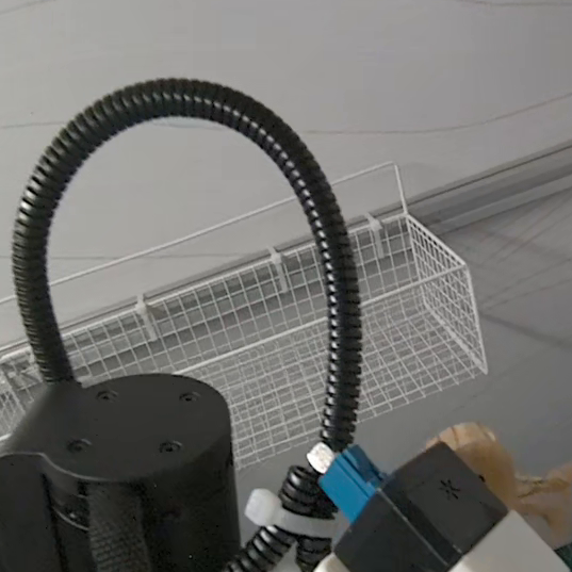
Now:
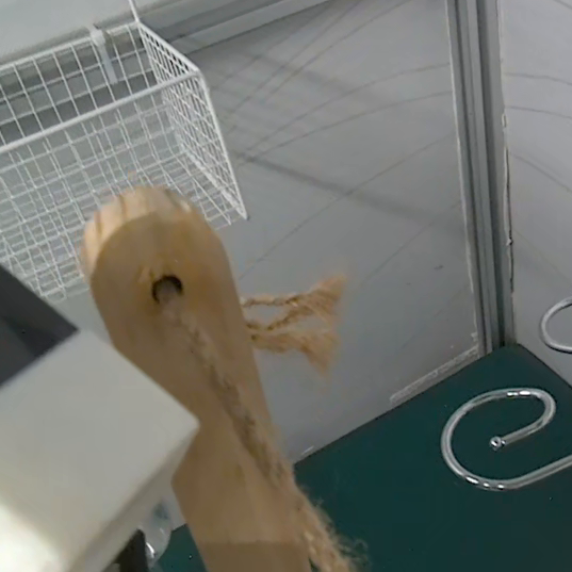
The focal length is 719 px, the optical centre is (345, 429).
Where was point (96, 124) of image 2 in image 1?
[361, 287]
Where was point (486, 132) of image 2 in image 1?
out of view
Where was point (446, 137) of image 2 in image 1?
out of view
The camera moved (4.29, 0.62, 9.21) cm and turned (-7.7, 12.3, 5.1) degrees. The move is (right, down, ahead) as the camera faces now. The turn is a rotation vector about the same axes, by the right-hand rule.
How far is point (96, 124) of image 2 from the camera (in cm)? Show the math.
Same point in image 1: (361, 287)
Lens distortion: small, but non-square pixels can throw off triangulation
Depth ≈ 49.6 cm
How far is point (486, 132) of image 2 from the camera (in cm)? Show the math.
Same point in image 1: out of view, so can't triangulate
Depth ≈ 65.7 cm
